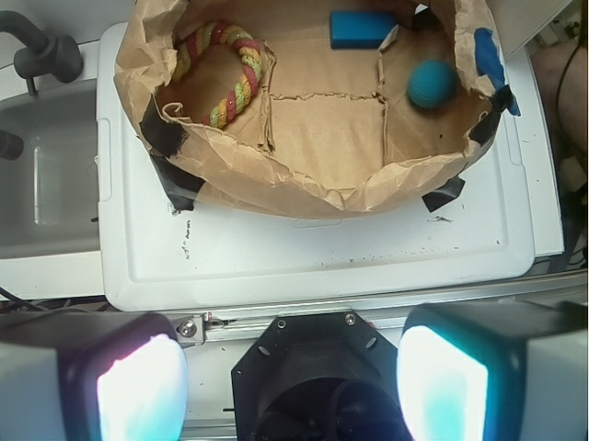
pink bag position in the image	No pink bag in this image.
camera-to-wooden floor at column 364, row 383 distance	Not in frame.
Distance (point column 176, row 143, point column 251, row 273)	14.3 cm.
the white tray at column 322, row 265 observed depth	26.9 cm.
